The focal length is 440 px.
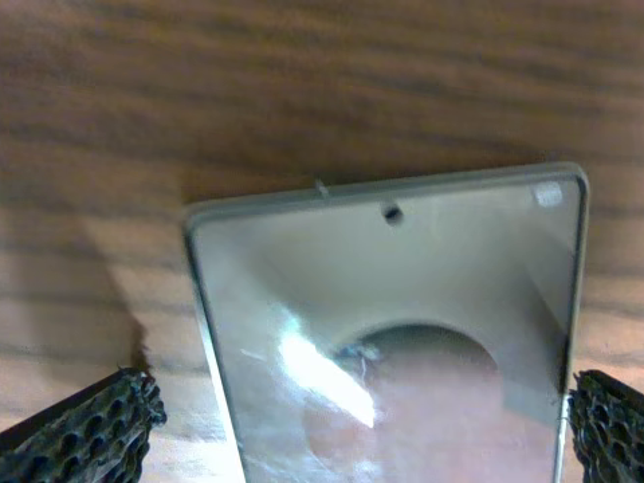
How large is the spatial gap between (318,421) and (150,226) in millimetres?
55

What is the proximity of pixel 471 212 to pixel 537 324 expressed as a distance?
0.107ft

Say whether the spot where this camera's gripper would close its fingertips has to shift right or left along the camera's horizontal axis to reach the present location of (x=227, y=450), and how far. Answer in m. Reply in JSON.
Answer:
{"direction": "left", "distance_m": 0.029}

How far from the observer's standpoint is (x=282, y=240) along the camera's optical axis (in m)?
0.084

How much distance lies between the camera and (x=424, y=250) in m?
0.087

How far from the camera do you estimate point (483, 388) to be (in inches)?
3.92

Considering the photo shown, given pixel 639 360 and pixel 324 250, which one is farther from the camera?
pixel 639 360

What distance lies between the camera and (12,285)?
0.286 feet

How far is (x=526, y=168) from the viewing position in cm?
8.6

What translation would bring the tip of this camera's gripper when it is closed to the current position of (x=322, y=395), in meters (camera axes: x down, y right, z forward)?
(0.000, -0.006, 0.001)

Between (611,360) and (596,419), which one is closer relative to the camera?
(596,419)

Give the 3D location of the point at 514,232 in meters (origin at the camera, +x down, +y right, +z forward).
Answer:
(-0.002, 0.040, 0.089)

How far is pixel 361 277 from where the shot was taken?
8.8 cm

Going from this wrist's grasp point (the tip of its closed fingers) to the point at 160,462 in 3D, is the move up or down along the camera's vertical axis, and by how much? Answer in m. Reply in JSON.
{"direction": "down", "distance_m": 0.018}

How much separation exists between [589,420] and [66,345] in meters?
0.109

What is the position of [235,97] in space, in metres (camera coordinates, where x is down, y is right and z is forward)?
(-0.026, -0.015, 0.079)

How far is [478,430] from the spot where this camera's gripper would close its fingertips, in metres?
0.035

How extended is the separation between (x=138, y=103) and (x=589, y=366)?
0.385ft

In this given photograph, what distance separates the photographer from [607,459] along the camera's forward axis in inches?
3.14

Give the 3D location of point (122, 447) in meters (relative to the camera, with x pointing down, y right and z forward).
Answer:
(0.039, -0.037, 0.085)

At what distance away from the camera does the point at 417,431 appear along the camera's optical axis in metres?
0.102

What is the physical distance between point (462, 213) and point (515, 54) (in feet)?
0.103

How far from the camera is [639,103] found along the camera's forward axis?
83 mm
